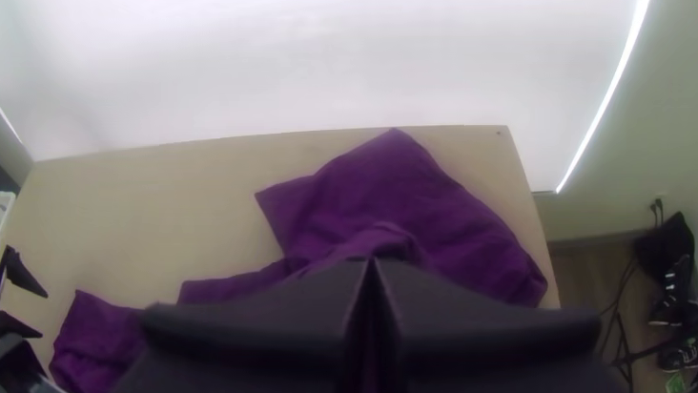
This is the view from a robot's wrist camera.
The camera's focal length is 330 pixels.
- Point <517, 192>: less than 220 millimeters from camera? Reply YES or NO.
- NO.
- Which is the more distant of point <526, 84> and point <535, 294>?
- Point <526, 84>.
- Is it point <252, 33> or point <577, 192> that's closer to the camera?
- Point <252, 33>.
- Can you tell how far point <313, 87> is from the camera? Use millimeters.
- ~604 millimeters.
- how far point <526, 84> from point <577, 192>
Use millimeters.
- ~496 millimeters.
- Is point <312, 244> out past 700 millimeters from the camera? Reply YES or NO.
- NO.
